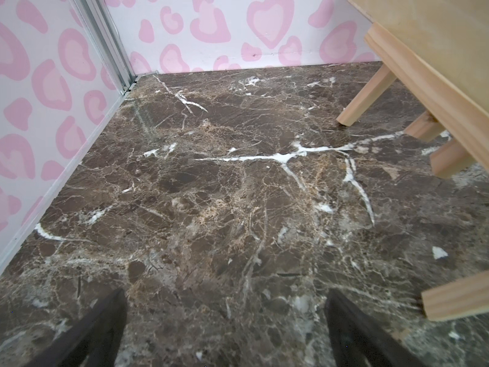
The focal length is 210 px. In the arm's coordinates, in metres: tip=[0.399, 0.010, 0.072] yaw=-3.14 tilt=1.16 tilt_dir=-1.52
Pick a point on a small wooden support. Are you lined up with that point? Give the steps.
Small wooden support: at (464, 297)
Going straight down, the gripper lands at: (234, 321)
Offset right in the picture ≈ 0.147 m
Offset up in the picture ≈ 0.009 m
Picture right, in the arm's axes = (cos(yaw), sin(yaw)) = (cos(-3.14), sin(-3.14)) = (-1.000, -0.002)
Picture up, in the arm's axes = (-sin(yaw), cos(yaw)) = (0.002, -1.000)
Move = offset right × picture right + offset up × picture up = 0.147 × (-1.000, -0.002) + 0.009 × (0.002, -1.000) = (-0.147, -0.009) m
Goal = tip + move = (0.399, 0.010) + (-0.147, -0.009) = (0.252, 0.001) m
Distance to move = √((-0.147)² + (-0.009)²) = 0.147 m
Lined up (within 0.02 m)? 0.147 ≥ 0.02, so no
